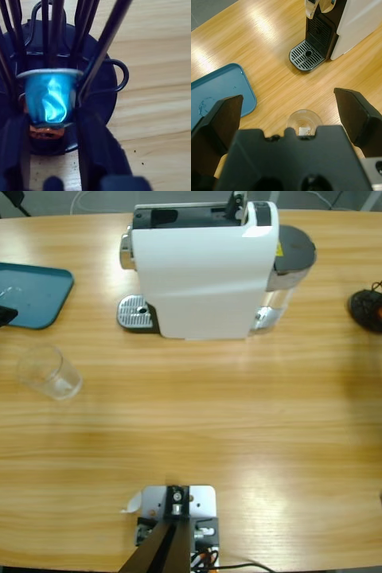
| d_depth(the spot at (100, 22), the blue capsule near (48, 97)) | 10.7 cm |
| distance camera to the spot at (159, 155) | 18.0 cm |
| proximity winner the spot at (134, 65) vs the spot at (95, 89) | The spot at (95, 89) |
| range to the spot at (161, 180) | 17.5 cm |
| dist the spot at (134, 65) to the spot at (100, 22) | 4.9 cm |
| depth of the spot at (72, 131) | 16.2 cm |
| measured depth of the spot at (37, 43) | 17.6 cm |
